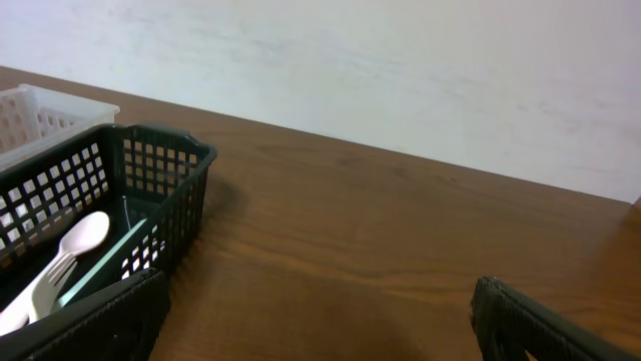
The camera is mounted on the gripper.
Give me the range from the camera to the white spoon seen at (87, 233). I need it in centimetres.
30.0

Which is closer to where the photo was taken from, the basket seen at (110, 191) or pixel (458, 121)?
basket seen at (110, 191)

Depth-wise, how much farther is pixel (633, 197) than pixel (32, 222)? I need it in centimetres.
33.3

